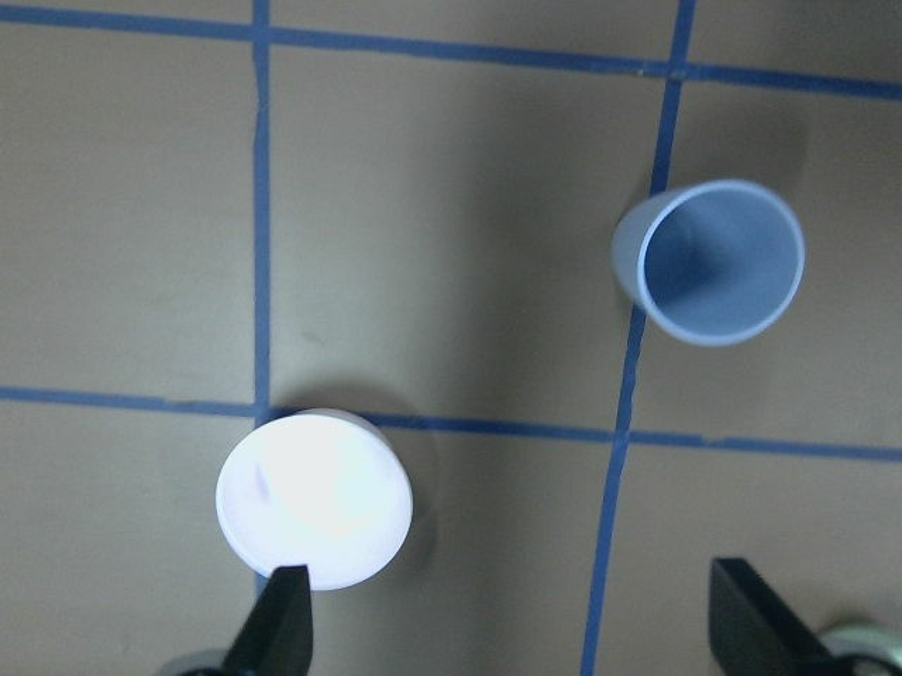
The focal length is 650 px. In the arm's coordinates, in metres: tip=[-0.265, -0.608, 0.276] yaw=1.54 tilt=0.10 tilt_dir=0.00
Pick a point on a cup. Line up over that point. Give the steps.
Cup: at (709, 254)
Where the gripper would land: (475, 342)
Error right in the image ~ 0.137 m
Error up in the image ~ 0.055 m
Image right, in the arm's axes = (cos(yaw), sin(yaw)) = (cos(1.54), sin(1.54)) = (0.031, 1.000)
Image up, in the arm's axes = (-sin(yaw), cos(yaw)) = (-1.000, 0.031)
Move = error right * image right + error up * image up = 0.137 * (0.031, 1.000) + 0.055 * (-1.000, 0.031) = (-0.051, 0.139) m
New position = tip + move = (-0.265, -0.608) + (-0.051, 0.139) = (-0.316, -0.469) m
Length of the move = sqrt((-0.051)**2 + 0.139**2) = 0.148 m
Lined up before the move (within 0.02 m)? 0.148 >= 0.02, so no
